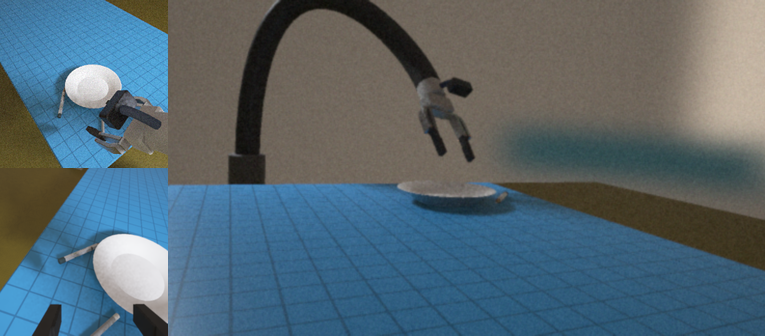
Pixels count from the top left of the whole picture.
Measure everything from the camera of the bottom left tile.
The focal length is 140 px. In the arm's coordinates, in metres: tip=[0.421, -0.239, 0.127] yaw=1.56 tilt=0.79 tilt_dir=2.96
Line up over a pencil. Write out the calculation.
Pencil: at (77, 254)
Where the gripper would land if it went straight down: (84, 330)
Offset right in the picture ≈ -0.013 m
Offset up in the picture ≈ 0.125 m
Picture right, in the arm's axes = (cos(yaw), sin(yaw)) = (cos(1.56), sin(1.56)) = (0.011, 1.000)
Picture up, in the arm's axes = (-sin(yaw), cos(yaw)) = (-1.000, 0.011)
Move = offset right × picture right + offset up × picture up = -0.013 × (0.011, 1.000) + 0.125 × (-1.000, 0.011) = (-0.125, -0.012) m
Goal = tip + move = (0.421, -0.239) + (-0.125, -0.012) = (0.296, -0.251) m
Length of the move = √((-0.125)² + (-0.012)²) = 0.126 m
Already lined up (within 0.02 m)? 0.126 ≥ 0.02, so no
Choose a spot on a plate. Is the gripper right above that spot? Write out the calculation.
Plate: at (144, 276)
Where the gripper would land if it went straight down: (84, 330)
Offset right in the picture ≈ 0.115 m
Offset up in the picture ≈ 0.092 m
Picture right, in the arm's axes = (cos(yaw), sin(yaw)) = (cos(1.56), sin(1.56)) = (0.011, 1.000)
Picture up, in the arm's axes = (-sin(yaw), cos(yaw)) = (-1.000, 0.011)
Move = offset right × picture right + offset up × picture up = 0.115 × (0.011, 1.000) + 0.092 × (-1.000, 0.011) = (-0.091, 0.116) m
Goal = tip + move = (0.421, -0.239) + (-0.091, 0.116) = (0.330, -0.123) m
Length of the move = √((-0.091)² + 0.116²) = 0.147 m
Lined up (within 0.02 m)? 0.147 ≥ 0.02, so no
